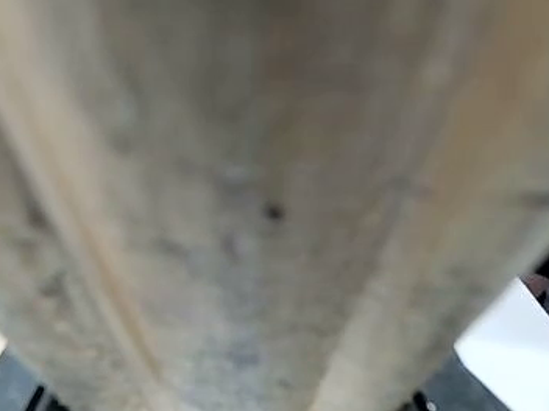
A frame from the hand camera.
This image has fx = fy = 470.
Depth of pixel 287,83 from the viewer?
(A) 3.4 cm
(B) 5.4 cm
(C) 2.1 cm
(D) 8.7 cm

(A)

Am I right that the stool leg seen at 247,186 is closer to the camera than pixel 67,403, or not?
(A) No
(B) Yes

(B)

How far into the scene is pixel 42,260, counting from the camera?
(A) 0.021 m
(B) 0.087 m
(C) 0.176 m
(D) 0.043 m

(D)

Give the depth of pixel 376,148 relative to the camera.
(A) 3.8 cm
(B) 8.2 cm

(A)

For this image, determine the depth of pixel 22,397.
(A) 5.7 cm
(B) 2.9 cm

(A)

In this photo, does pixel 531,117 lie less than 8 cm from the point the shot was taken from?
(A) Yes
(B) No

(A)

